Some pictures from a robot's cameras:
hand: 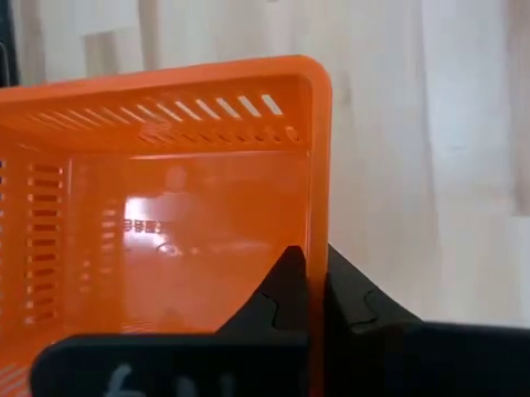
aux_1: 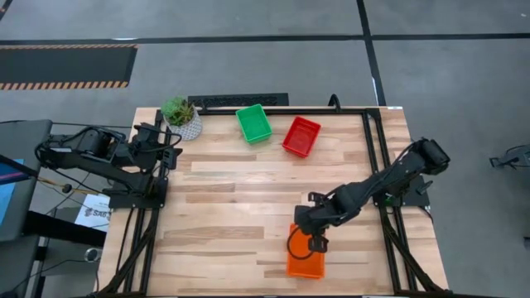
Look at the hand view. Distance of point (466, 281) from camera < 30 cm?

yes

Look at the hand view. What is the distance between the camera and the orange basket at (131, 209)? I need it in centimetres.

In camera coordinates, the orange basket at (131, 209) has a depth of 18.0 cm.

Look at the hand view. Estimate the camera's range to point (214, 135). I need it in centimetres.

In camera coordinates, point (214, 135) has a depth of 14.6 cm.

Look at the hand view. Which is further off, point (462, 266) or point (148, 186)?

Of point (462, 266) and point (148, 186), the one with the larger depth is point (462, 266).

